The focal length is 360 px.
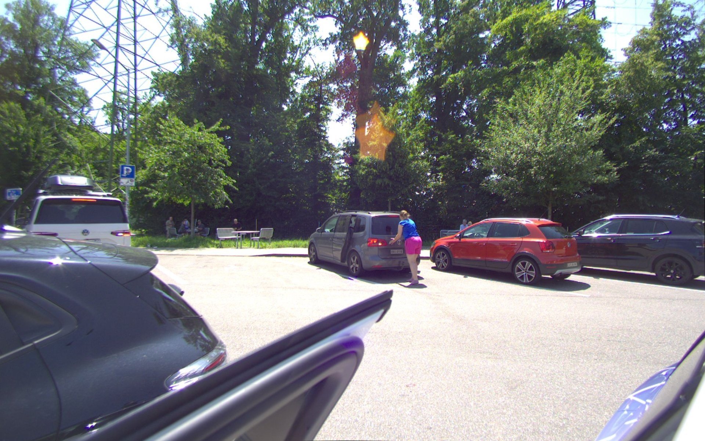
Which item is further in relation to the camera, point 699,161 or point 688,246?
point 699,161

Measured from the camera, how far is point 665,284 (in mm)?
8202

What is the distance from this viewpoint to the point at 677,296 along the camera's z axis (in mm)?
6883

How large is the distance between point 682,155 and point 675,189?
2119 millimetres

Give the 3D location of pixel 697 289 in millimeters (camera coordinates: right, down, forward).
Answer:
(7362, 1471, 7677)

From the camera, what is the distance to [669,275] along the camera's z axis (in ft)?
27.8

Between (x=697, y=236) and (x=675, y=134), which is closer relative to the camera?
(x=697, y=236)

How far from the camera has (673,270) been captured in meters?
8.47

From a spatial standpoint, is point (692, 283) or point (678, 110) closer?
point (692, 283)

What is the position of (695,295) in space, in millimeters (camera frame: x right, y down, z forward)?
(6695, 1467, 7020)

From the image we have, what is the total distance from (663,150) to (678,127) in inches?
197

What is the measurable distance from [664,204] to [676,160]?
2.18 m

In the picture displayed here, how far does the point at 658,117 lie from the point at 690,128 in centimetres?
162

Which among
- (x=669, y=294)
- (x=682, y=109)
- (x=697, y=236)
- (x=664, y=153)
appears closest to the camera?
(x=669, y=294)

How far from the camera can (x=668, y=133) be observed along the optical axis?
20136mm

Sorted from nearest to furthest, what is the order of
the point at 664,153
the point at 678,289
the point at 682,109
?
the point at 678,289
the point at 664,153
the point at 682,109

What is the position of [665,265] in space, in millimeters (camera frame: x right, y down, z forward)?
(7494, 1119, 8586)

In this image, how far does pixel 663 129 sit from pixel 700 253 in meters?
17.5

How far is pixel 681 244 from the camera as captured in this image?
830 cm

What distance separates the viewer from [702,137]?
71.2 feet

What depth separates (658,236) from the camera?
8.72 m

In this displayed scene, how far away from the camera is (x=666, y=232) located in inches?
337

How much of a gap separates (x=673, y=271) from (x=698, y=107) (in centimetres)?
2138
